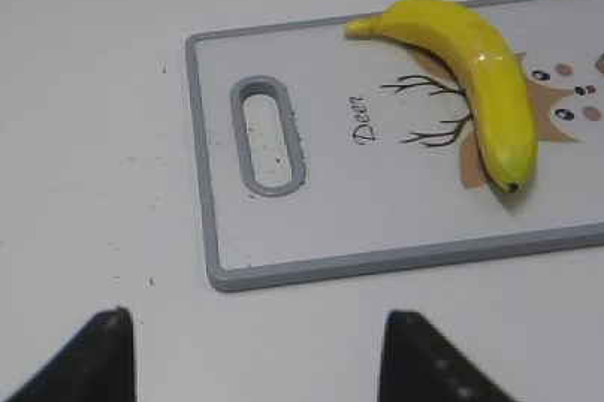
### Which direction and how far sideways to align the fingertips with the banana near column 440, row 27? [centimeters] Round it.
Right: 13 centimeters.

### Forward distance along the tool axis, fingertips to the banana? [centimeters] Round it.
41 centimeters.

